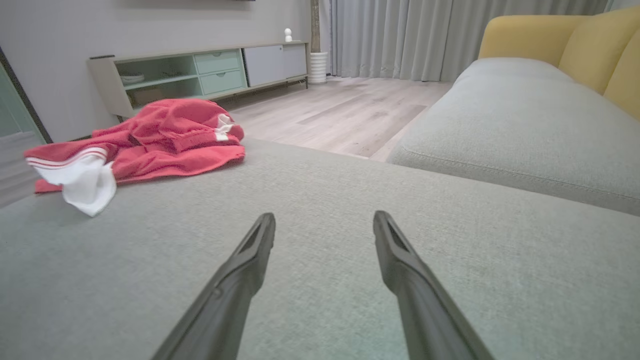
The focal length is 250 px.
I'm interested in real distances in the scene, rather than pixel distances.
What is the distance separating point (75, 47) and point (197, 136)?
195.6cm

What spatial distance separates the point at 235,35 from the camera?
2.378 meters

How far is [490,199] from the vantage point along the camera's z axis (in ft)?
0.888

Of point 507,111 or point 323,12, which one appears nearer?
point 507,111

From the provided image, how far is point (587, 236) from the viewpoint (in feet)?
0.696

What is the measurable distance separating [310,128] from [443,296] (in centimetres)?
174.3

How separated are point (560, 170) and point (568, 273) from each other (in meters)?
0.327

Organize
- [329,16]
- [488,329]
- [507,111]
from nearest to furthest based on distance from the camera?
1. [488,329]
2. [507,111]
3. [329,16]

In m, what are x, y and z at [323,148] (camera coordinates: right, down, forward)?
(0.018, -0.295, 1.412)

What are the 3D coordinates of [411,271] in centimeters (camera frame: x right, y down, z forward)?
(2.8, 2.2, 7.6)

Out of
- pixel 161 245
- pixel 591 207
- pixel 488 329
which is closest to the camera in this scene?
pixel 488 329

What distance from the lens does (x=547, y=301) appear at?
0.518ft

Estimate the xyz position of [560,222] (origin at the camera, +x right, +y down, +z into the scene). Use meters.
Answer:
(0.233, 0.021, 0.231)

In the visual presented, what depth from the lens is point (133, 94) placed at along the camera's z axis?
5.661ft

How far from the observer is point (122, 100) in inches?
61.48

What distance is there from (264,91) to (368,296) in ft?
10.405

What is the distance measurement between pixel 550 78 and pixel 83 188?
5.398 feet

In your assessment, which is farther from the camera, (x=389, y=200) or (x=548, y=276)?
(x=389, y=200)

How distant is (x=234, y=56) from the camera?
82.30 inches

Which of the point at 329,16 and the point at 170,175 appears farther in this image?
the point at 329,16

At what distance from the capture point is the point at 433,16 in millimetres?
2854

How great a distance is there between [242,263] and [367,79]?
3831mm

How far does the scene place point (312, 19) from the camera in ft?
9.749
